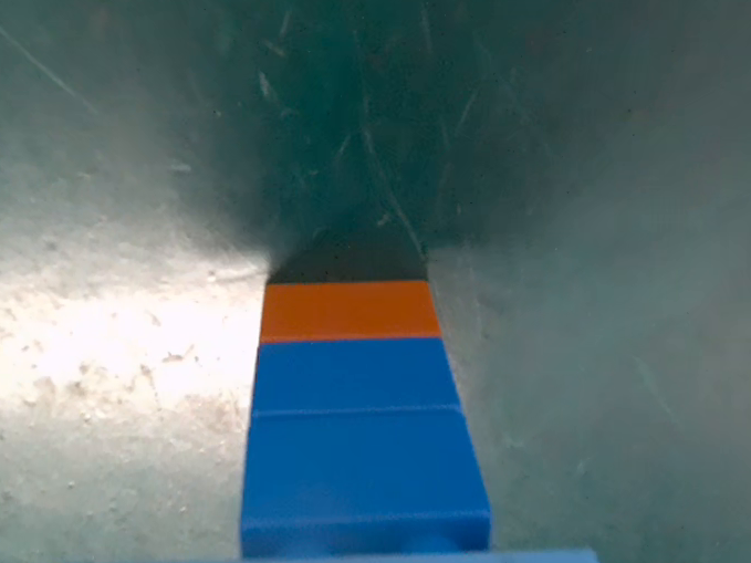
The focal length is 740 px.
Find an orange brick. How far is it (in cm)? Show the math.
Position in the image: (365, 310)
Opposite edges: (263, 314), (434, 307)
Size in the image = √((434 − 263)² + (314 − 307)²) = 171 px
Actual size ≈ 3.1 cm
Distance from the camera = focal length × actual size ÷ size in the image = 740 × 3.1 ÷ 171 = 13.4 cm
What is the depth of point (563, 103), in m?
0.13
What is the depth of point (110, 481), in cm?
16.6
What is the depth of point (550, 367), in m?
0.16
